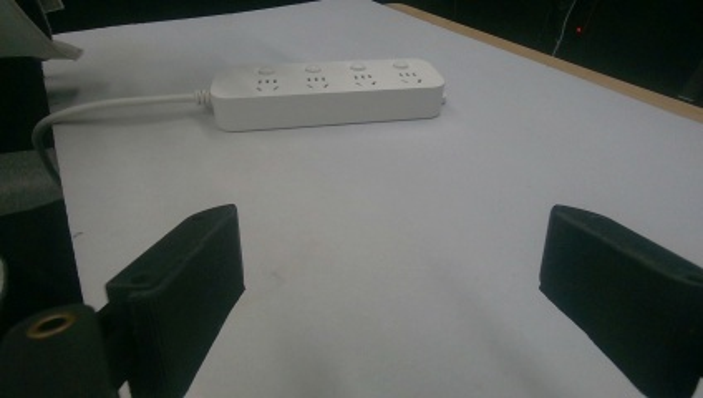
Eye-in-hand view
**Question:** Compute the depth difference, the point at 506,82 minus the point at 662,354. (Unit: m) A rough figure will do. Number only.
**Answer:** 0.34

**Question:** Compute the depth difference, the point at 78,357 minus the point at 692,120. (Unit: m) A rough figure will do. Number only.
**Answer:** -0.31

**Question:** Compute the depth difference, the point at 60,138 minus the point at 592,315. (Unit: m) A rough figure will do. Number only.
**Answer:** 0.20

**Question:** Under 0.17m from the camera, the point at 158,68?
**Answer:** no

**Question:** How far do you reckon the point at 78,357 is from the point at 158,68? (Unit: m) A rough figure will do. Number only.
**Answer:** 0.42

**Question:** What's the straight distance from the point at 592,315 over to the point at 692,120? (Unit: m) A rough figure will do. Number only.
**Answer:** 0.41

